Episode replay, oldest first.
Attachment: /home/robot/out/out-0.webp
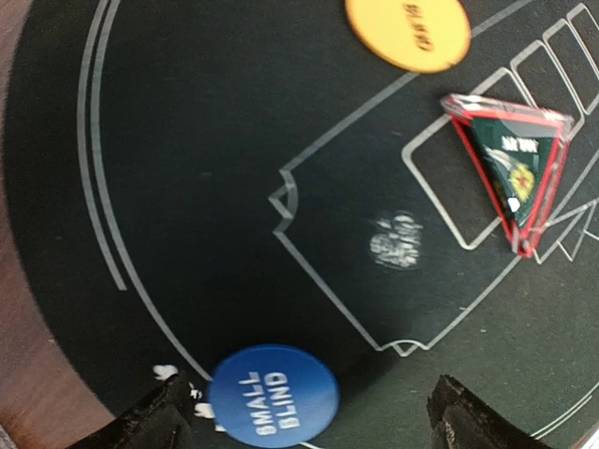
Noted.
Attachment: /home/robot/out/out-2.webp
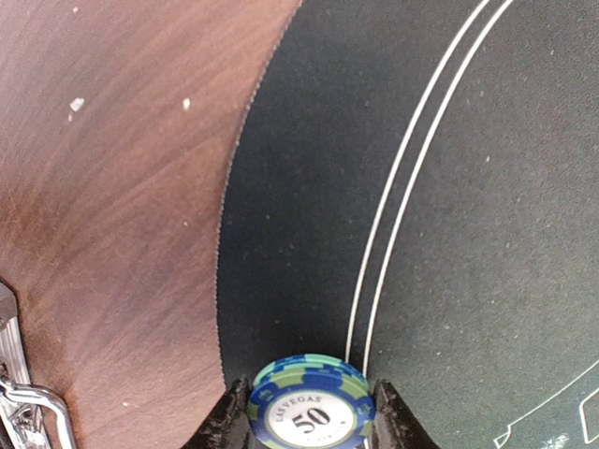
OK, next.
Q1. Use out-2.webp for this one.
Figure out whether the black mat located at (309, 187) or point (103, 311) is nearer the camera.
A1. black mat located at (309, 187)

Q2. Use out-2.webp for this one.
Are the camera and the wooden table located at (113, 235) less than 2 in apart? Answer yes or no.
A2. No

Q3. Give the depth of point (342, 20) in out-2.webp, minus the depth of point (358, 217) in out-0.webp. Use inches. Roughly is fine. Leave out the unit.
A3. -1

